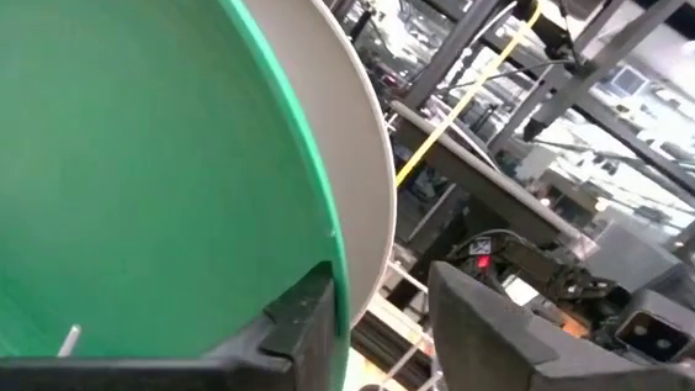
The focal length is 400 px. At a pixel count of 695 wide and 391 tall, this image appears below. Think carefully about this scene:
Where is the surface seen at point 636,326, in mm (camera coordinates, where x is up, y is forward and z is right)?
(-120, 364, 264)

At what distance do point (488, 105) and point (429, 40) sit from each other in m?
0.710

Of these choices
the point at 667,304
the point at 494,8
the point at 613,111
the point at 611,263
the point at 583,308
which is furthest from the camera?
the point at 613,111

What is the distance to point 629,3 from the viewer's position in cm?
273.8

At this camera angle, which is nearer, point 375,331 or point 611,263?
point 375,331

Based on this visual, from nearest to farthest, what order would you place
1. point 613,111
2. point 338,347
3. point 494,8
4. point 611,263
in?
point 338,347 < point 494,8 < point 611,263 < point 613,111

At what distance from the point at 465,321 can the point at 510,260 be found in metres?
0.614

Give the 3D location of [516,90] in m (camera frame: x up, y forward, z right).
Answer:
(0.828, 3.198, 1.342)

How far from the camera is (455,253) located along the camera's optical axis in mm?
750

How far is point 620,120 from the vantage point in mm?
3036

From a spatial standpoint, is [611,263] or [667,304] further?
[611,263]

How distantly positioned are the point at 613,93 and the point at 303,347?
3.681 metres

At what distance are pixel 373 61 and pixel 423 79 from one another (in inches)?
100.17

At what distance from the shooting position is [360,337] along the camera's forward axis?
0.519m

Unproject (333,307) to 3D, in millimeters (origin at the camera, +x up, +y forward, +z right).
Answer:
(-24, 86, -3)

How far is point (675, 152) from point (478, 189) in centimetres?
302.3

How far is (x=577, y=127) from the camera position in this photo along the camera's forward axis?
10.401ft

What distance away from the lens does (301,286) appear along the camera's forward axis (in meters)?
0.082

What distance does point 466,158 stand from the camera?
0.818 m

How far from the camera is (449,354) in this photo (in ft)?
0.285

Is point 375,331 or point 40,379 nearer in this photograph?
point 40,379

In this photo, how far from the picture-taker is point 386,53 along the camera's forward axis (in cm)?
323.3

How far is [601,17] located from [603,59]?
2.525 metres
